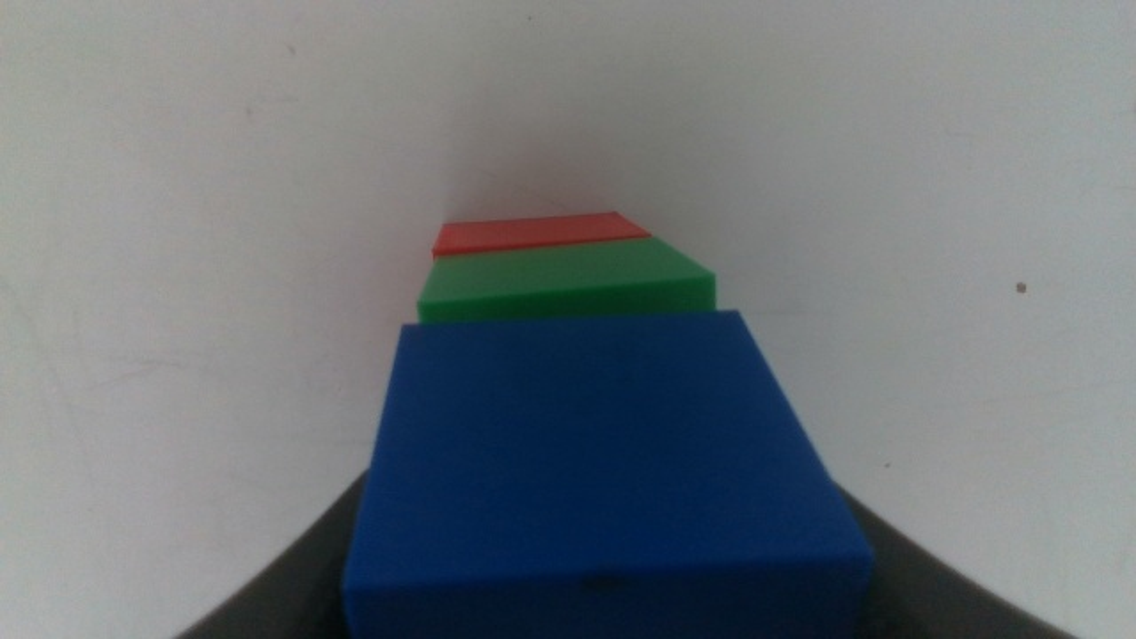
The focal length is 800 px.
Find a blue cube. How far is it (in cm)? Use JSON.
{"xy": [604, 471], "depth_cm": 10.6}
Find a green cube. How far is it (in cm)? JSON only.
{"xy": [567, 283], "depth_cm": 16.7}
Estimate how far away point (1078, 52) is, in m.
0.248
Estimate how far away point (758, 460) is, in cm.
11.0
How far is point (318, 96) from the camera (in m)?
0.213
